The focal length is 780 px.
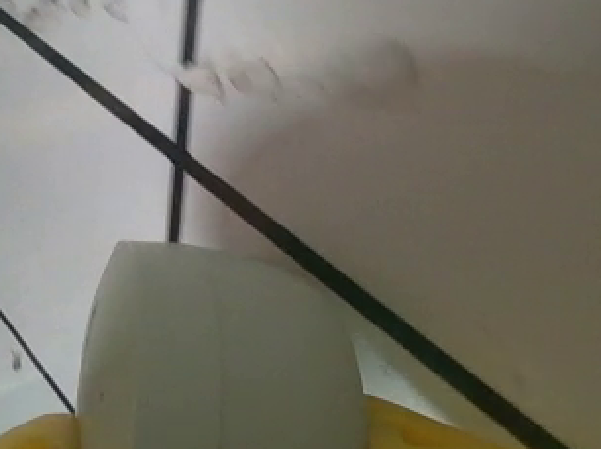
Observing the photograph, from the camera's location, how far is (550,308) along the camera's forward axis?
0.08 meters

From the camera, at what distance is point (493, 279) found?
88 mm

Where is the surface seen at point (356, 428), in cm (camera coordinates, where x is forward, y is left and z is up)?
(8.2, -0.5, -2.1)

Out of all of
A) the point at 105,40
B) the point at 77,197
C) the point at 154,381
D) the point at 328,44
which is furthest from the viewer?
the point at 77,197

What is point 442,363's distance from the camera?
9.8 cm

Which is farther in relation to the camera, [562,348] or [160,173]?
[160,173]

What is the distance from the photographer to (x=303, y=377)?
80 mm

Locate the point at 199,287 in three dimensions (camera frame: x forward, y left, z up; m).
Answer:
(0.084, 0.011, -0.007)

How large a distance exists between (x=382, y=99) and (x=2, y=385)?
0.663 ft

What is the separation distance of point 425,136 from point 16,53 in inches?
4.30

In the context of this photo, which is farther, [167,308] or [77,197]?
[77,197]

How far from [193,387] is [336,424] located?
17 mm

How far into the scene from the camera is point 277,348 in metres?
0.08

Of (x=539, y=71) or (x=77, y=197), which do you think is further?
(x=77, y=197)

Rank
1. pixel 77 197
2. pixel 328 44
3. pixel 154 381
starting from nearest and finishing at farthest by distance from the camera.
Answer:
pixel 154 381 → pixel 328 44 → pixel 77 197

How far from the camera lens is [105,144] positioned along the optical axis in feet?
0.47

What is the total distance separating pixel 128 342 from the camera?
7.8 centimetres

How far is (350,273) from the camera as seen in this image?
0.343 ft

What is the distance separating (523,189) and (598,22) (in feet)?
0.06

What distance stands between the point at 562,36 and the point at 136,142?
0.08m

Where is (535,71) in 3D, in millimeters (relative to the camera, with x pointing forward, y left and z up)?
(76, -22, 15)

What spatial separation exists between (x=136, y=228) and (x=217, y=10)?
52 millimetres

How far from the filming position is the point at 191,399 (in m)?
0.07
